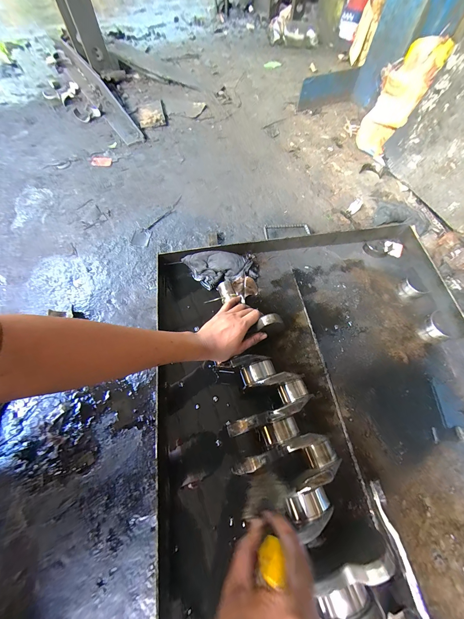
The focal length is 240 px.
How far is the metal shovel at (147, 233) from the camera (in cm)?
75.2
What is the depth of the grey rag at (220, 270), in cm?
63.6
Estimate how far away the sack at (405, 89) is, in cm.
87.2
